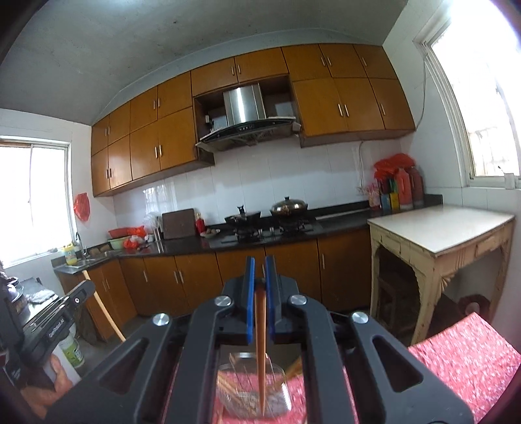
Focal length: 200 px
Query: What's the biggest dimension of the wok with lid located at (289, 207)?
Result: Approximately 283 mm.
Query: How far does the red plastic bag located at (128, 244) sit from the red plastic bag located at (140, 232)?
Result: Approximately 215 mm.
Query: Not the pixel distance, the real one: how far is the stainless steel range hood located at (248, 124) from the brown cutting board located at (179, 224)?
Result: Approximately 1224 mm.
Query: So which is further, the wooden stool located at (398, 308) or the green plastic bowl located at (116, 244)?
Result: The green plastic bowl.
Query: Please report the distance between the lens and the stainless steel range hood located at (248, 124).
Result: Approximately 1405 mm.
